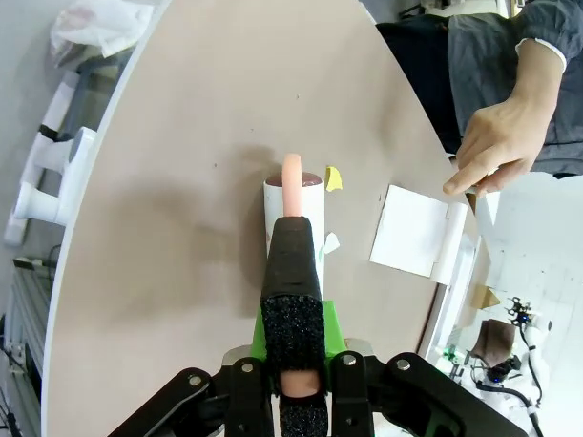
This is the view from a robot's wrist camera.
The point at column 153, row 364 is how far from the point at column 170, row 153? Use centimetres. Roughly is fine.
Approximately 14 centimetres.
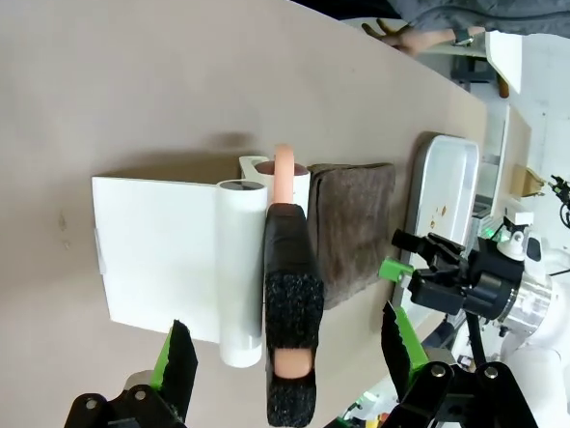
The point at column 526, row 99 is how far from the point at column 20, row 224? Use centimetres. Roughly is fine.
Approximately 405 centimetres.
